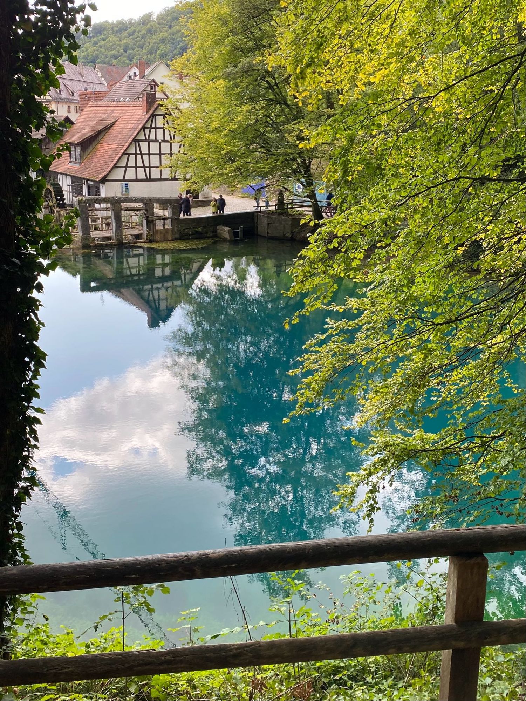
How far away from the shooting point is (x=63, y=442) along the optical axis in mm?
10727

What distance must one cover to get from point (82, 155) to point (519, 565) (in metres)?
32.1

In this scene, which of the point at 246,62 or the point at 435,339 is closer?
the point at 435,339

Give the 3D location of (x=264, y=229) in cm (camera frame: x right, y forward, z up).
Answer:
(6, 2898, 559)

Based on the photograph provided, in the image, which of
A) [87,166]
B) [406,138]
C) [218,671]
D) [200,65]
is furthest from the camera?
[87,166]

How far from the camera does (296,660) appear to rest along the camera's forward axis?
1966 millimetres

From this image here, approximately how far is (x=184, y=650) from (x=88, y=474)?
319 inches

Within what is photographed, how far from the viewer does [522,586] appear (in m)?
6.39

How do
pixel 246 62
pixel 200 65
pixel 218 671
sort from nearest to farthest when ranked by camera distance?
pixel 218 671 < pixel 246 62 < pixel 200 65

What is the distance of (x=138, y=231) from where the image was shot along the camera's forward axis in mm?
27625

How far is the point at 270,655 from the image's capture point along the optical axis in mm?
1957

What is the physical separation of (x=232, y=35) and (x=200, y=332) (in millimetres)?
11346

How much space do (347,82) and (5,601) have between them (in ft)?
16.0

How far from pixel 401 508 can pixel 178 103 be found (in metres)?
23.1

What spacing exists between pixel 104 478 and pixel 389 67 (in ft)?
22.9

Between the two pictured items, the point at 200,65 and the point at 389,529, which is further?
the point at 200,65

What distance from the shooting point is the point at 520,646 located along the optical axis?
4.09m

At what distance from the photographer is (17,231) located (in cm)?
266

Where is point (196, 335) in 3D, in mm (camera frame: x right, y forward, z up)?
(-1767, 16594, 386)

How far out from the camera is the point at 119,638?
4121 millimetres

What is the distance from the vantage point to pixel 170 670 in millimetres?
1956

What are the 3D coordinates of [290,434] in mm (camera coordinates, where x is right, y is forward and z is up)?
(477, 10766, -1451)

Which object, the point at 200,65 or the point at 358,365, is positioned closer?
the point at 358,365
